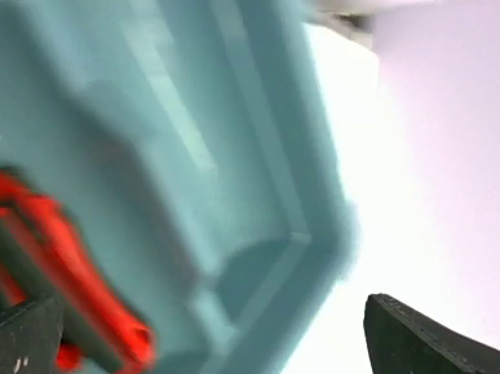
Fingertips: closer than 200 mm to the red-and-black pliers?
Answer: yes
